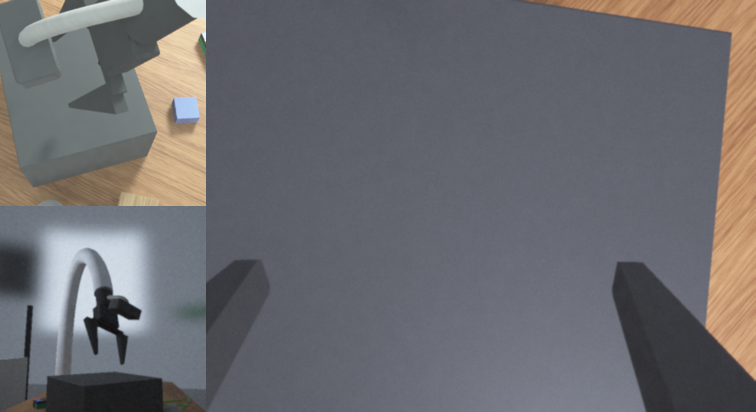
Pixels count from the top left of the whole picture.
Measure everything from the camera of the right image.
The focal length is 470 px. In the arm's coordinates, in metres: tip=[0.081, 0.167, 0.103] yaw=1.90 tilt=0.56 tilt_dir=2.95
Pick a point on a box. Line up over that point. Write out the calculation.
Box: pixel (454, 196)
Going straight down, the gripper lands at: (413, 243)
Offset right in the picture ≈ 0.011 m
Offset up in the picture ≈ 0.012 m
Picture right, in the arm's axes = (cos(yaw), sin(yaw)) = (cos(1.90), sin(1.90)) = (-0.323, 0.946)
Picture up, in the arm's axes = (-sin(yaw), cos(yaw)) = (-0.946, -0.323)
Move = offset right * picture right + offset up * picture up = 0.011 * (-0.323, 0.946) + 0.012 * (-0.946, -0.323) = (-0.015, 0.007) m
New position = tip + move = (0.081, 0.167) + (-0.015, 0.007) = (0.066, 0.174) m
Distance to move = sqrt((-0.015)^2 + 0.007^2) = 0.017 m
Lined up before moving (within 0.02 m)? 0.017 < 0.02, so yes
